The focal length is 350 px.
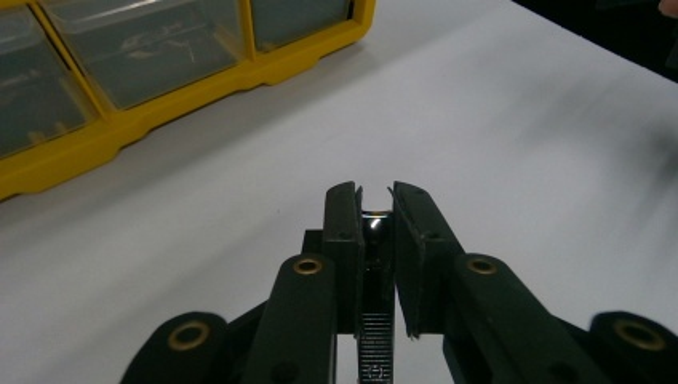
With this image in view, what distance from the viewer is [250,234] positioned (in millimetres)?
232

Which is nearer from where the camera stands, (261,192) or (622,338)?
(622,338)

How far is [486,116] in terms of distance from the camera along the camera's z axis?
32.3 cm

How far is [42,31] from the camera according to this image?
0.593ft

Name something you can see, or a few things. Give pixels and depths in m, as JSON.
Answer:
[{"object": "organizer", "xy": [151, 48], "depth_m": 0.236}]

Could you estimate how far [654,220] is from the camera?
10.68 inches

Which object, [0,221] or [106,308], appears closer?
[106,308]

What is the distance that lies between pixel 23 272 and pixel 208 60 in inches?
7.32

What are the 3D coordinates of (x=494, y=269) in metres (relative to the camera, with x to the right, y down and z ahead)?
(0.030, 0.015, 0.067)

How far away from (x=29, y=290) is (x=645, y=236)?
41.6cm

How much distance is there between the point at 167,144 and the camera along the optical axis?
26.7 cm

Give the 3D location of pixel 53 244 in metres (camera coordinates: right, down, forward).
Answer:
(-0.178, 0.032, 0.215)

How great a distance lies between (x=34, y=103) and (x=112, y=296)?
0.415 ft

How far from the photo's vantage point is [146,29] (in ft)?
0.739

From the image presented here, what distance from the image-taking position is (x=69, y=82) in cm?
21.2

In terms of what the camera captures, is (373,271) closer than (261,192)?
Yes

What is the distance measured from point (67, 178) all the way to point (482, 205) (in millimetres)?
298

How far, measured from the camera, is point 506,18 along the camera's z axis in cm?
43.2
